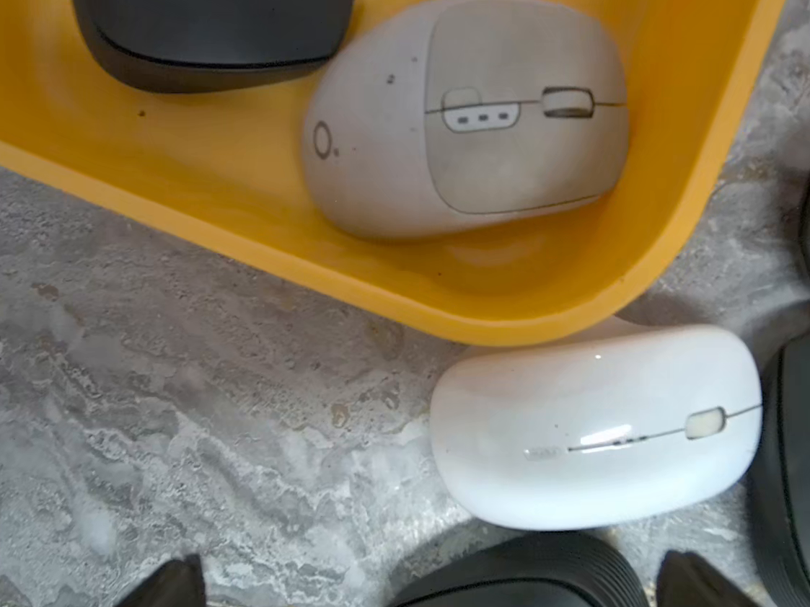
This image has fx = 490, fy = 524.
Which border of the frame, left or right, lies nearest the white mouse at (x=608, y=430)?
right
To drag the white mouse toward the middle of the image, which side of it do you hold, right or left?
left
